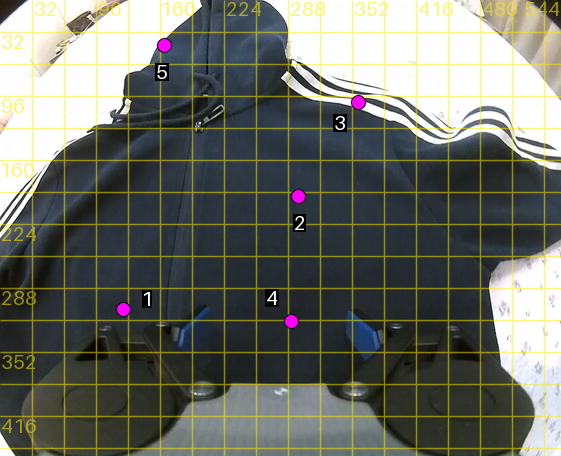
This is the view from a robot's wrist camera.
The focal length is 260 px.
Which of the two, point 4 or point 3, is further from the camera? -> point 3
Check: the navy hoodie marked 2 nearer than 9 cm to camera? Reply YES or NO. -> NO
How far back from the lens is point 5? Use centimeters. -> 28.7
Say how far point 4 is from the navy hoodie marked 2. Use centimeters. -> 9.2
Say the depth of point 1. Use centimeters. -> 17.1
